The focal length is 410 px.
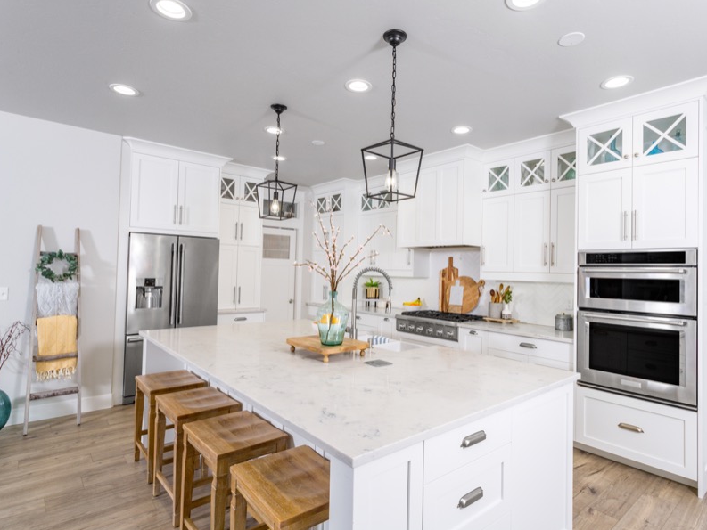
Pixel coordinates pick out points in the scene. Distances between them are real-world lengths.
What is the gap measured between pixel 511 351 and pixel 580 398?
0.62 meters

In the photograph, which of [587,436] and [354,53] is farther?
[587,436]

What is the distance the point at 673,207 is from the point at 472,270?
2.13 m

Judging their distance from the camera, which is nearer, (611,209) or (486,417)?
(486,417)

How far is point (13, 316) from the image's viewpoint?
3.75 metres

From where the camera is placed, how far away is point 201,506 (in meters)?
2.43

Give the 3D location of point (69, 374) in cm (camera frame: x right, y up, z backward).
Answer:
(-251, -97, -382)

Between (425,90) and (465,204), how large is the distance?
1.53 metres

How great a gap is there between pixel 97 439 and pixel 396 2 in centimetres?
375

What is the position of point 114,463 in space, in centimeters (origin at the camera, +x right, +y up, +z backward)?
(-166, -139, -299)

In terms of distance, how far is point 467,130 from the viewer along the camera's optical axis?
3570mm

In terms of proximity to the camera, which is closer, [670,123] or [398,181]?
[670,123]

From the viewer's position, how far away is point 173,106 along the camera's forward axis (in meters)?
3.30

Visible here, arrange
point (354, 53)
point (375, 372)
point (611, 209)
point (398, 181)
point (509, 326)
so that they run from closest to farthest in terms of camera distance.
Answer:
point (375, 372) → point (354, 53) → point (611, 209) → point (509, 326) → point (398, 181)

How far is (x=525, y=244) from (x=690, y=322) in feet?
4.89

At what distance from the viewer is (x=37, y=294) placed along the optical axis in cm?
369

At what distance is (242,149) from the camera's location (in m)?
4.44

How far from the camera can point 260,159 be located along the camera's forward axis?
4.87 m

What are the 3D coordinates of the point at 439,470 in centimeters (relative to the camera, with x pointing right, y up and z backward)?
(28, -66, -132)

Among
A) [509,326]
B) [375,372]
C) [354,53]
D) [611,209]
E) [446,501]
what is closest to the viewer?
[446,501]

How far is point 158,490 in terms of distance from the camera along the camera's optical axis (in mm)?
2576

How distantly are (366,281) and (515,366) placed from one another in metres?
3.77

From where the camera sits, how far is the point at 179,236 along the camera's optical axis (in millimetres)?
4529
